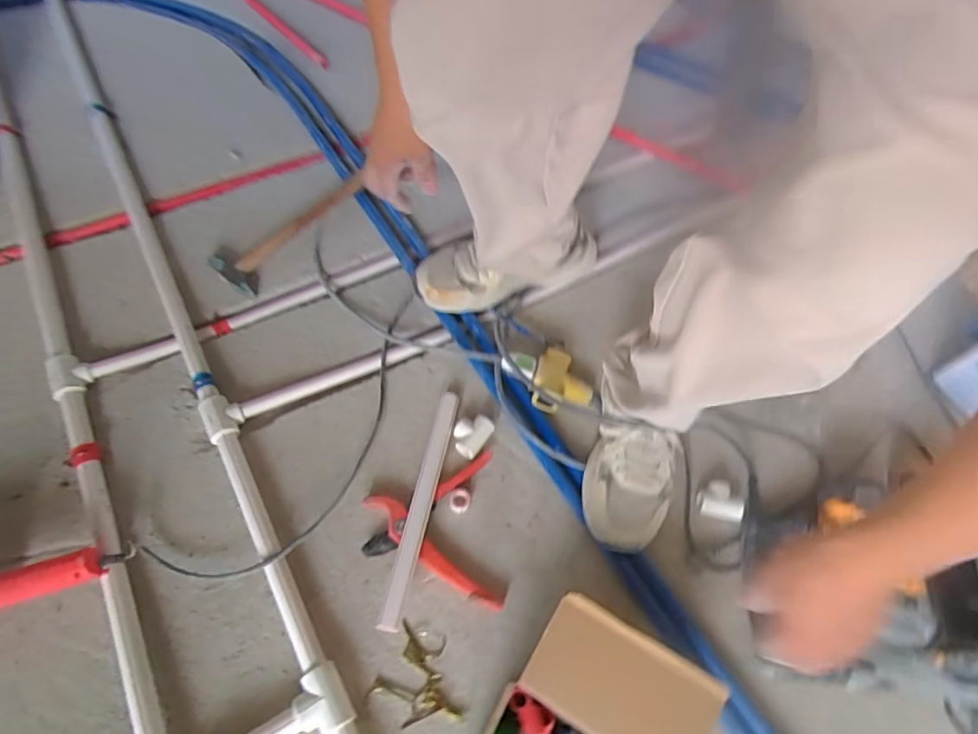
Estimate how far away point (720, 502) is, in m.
0.738
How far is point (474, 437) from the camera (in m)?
0.767
